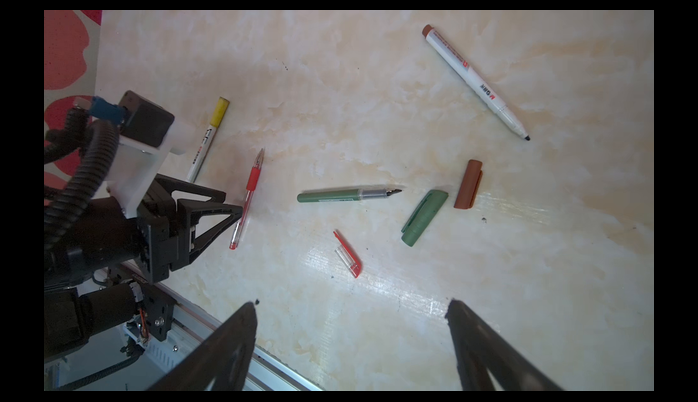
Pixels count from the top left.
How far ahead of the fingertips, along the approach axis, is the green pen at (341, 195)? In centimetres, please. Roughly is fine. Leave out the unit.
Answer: 14
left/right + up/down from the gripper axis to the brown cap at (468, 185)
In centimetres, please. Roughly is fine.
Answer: right: 10 and up: 1
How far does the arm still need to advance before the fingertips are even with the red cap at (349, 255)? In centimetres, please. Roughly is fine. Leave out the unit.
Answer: 12
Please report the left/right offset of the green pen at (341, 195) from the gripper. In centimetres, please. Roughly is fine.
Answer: left: 1
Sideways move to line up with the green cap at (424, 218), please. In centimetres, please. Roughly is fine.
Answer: right: 7
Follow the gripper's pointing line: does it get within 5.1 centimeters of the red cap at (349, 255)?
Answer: No.
